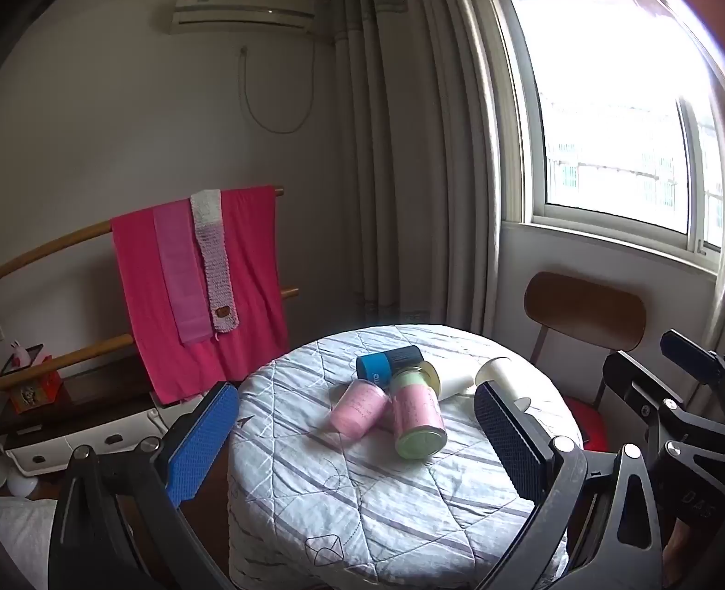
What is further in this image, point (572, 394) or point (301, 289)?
point (301, 289)

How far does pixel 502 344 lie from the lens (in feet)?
3.434

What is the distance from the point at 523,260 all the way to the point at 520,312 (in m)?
0.199

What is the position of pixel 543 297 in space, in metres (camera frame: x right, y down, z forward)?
(0.593, 0.006, 0.799)

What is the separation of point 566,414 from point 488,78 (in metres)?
1.045

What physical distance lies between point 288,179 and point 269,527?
1524 mm

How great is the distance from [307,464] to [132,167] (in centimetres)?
144.1

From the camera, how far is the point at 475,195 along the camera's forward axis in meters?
0.911

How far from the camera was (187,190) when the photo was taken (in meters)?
1.130

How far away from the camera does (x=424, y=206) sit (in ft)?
3.758

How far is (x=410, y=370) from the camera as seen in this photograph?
0.424 m

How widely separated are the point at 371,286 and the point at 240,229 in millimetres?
735

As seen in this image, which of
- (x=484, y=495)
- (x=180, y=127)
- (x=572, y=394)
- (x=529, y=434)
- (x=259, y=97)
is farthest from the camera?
(x=259, y=97)

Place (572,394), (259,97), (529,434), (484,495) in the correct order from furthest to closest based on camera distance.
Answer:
(259,97) → (572,394) → (484,495) → (529,434)

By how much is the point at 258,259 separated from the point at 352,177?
0.710 metres

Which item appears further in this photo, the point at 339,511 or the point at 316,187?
the point at 316,187

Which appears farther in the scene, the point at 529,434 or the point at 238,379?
the point at 238,379

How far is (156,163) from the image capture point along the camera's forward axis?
3.259 ft

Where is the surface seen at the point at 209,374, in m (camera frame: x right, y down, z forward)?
(-0.652, 0.334, 1.054)

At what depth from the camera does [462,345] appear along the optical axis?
58.6 centimetres

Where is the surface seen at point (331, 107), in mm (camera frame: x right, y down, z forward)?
(-184, -1150, 1469)

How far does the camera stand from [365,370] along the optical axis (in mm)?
445

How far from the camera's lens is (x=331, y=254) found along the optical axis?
1.670m
